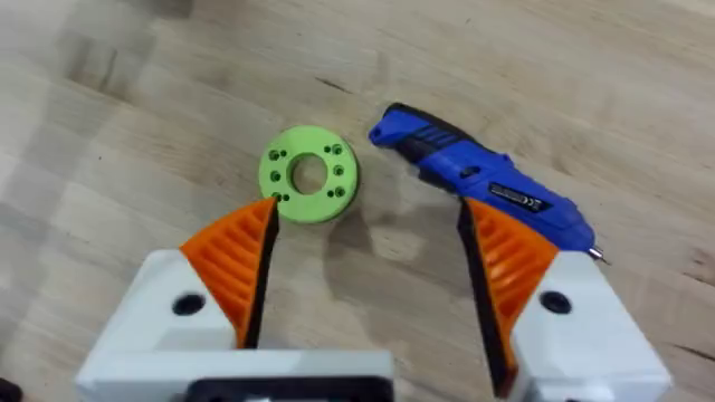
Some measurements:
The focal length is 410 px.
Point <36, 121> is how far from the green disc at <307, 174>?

Around 0.279 m.

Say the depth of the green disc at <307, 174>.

Around 0.375 m.

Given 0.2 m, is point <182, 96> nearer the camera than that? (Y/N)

N.

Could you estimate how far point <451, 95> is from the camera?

Around 0.371 m.

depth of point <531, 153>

Around 0.363 m.

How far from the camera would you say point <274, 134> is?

Around 0.382 m.

